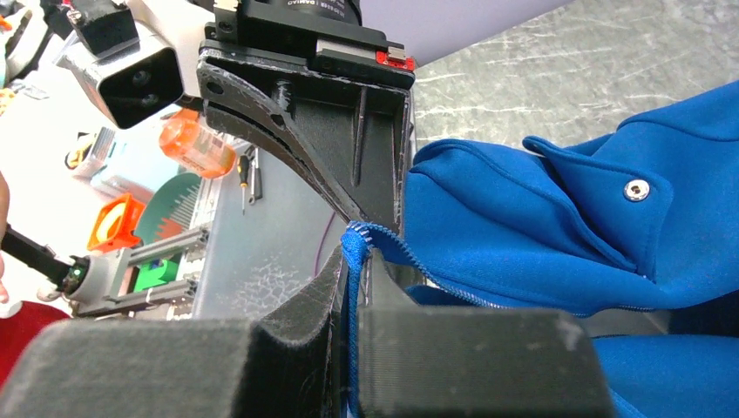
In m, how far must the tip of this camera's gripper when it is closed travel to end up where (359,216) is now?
0.031

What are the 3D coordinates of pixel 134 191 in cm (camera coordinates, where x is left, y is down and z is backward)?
(151.3, -10.1, -234.8)

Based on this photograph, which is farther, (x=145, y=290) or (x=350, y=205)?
(x=145, y=290)

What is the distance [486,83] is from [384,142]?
50.8 cm

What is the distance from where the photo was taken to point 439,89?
2.246 ft

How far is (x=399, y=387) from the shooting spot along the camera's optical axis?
3.0cm

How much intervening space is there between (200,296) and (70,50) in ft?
2.229

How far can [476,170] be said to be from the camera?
0.225 metres

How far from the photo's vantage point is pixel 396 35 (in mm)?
703

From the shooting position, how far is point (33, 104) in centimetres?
226.6

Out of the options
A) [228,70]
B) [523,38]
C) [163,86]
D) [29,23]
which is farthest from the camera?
[29,23]

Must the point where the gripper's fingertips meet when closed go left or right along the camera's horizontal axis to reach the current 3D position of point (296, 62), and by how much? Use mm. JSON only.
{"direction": "left", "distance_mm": 32}

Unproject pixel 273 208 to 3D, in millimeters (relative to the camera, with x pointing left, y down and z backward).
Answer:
(210, 3, -768)

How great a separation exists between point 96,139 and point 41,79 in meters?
0.555

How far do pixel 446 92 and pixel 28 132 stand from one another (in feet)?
8.808

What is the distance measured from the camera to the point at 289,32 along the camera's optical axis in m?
0.172

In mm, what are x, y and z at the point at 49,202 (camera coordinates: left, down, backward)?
(1929, -28, -2204)

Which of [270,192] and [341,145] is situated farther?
[270,192]

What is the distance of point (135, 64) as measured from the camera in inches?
6.89

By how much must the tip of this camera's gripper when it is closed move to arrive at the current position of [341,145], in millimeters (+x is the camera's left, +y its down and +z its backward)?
(12, -49, -38)

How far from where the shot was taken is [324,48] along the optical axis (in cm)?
17.5

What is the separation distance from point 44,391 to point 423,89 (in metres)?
0.725

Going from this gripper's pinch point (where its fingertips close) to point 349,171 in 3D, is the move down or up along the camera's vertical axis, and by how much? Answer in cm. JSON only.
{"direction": "up", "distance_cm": 3.6}

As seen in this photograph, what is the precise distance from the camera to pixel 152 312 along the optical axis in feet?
2.787

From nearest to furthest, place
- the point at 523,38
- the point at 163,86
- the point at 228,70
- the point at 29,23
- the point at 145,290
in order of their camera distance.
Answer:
the point at 228,70 → the point at 163,86 → the point at 523,38 → the point at 145,290 → the point at 29,23

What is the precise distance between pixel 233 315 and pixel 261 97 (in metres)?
0.611

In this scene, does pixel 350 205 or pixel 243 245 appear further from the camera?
pixel 243 245
